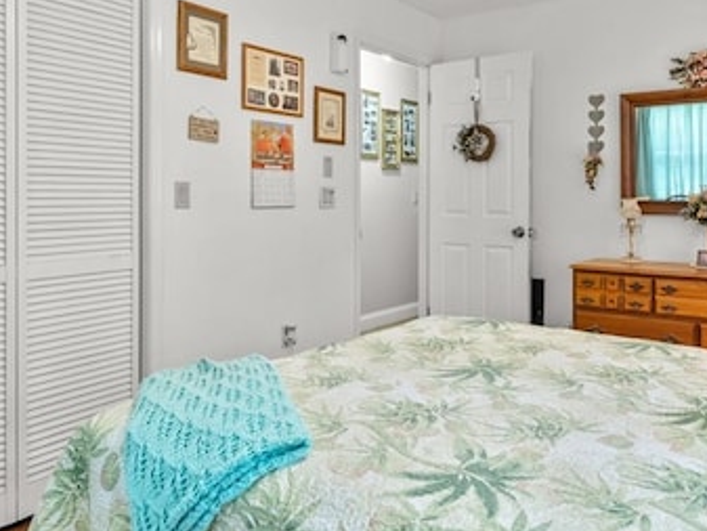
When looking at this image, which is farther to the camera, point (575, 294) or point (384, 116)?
point (384, 116)

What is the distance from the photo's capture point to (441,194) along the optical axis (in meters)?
4.47

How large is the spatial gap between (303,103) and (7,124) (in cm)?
151

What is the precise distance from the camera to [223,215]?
326 centimetres

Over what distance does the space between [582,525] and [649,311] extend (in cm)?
258

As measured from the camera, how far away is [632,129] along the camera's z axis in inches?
143

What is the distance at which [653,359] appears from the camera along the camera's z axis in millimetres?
1897

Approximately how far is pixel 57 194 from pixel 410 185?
3769 millimetres

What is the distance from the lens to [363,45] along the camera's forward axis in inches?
156

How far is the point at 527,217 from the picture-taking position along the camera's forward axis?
4.04 metres

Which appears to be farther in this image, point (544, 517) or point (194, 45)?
point (194, 45)

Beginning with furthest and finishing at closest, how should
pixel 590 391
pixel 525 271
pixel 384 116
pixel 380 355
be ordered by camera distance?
pixel 384 116 > pixel 525 271 > pixel 380 355 > pixel 590 391

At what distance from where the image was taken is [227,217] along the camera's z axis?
10.8ft

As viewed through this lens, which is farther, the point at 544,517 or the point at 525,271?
the point at 525,271

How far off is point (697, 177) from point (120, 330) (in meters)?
3.11

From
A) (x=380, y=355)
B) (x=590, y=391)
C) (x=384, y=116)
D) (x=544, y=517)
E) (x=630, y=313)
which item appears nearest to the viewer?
(x=544, y=517)

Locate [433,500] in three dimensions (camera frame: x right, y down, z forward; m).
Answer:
(0.14, 0.40, 1.12)

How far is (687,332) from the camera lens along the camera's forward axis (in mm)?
3123

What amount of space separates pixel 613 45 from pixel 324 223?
212 centimetres

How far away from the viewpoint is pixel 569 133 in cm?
395

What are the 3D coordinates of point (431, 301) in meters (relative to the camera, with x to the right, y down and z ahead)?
(0.58, 0.25, 4.60)

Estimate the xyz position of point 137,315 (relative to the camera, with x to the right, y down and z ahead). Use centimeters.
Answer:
(-92, 21, 300)

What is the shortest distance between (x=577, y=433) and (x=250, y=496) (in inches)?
26.7
